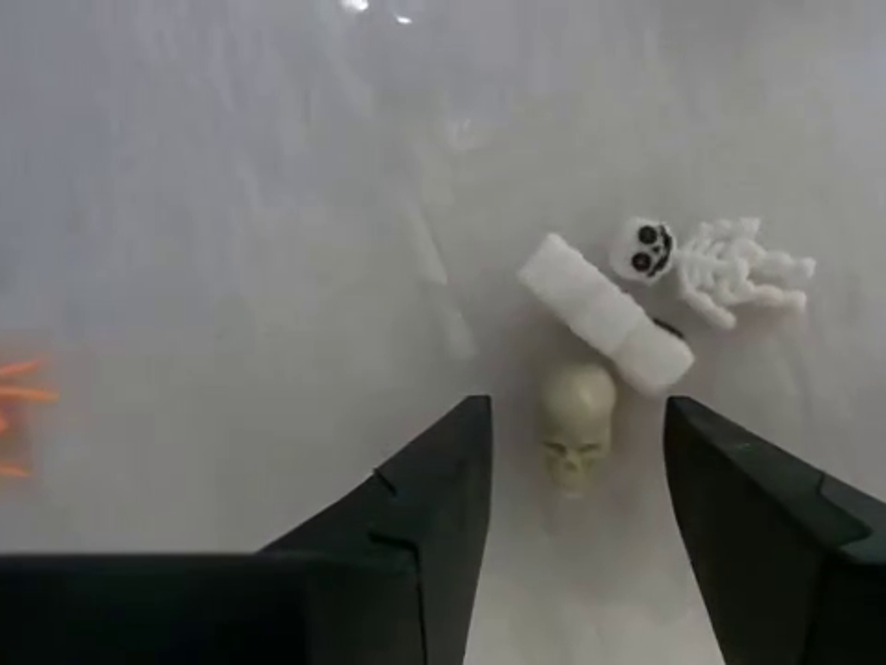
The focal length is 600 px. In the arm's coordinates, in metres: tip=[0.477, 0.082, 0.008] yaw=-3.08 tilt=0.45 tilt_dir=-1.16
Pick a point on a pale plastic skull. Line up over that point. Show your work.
Pale plastic skull: pixel (576, 423)
Spot straight below the gripper: (594, 431)
Error right in the image: about -0.003 m
Error up in the image: about 0.001 m
Image right, in the arm's axes = (cos(yaw), sin(yaw)) = (cos(-3.08), sin(-3.08)) = (-0.998, -0.062)
Image up, in the arm's axes = (-sin(yaw), cos(yaw)) = (0.062, -0.998)
Move = error right * image right + error up * image up = -0.003 * (-0.998, -0.062) + 0.001 * (0.062, -0.998) = (0.003, -0.001) m
Goal = tip + move = (0.477, 0.082) + (0.003, -0.001) = (0.480, 0.081) m
Distance to move = sqrt(0.003^2 + (-0.001)^2) = 0.003 m
Lined up before the move (within 0.02 m)? 0.003 < 0.02, so yes
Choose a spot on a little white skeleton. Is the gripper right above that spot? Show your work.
Little white skeleton: pixel (718, 268)
Spot straight below the gripper: (594, 431)
Error right in the image: about 0.022 m
Error up in the image: about 0.028 m
Image right, in the arm's axes = (cos(yaw), sin(yaw)) = (cos(-3.08), sin(-3.08)) = (-0.998, -0.062)
Image up, in the arm's axes = (-sin(yaw), cos(yaw)) = (0.062, -0.998)
Move = error right * image right + error up * image up = 0.022 * (-0.998, -0.062) + 0.028 * (0.062, -0.998) = (-0.020, -0.029) m
Goal = tip + move = (0.477, 0.082) + (-0.020, -0.029) = (0.457, 0.053) m
Distance to move = sqrt((-0.020)^2 + (-0.029)^2) = 0.035 m
Lined up (within 0.02 m)? 0.035 >= 0.02, so no
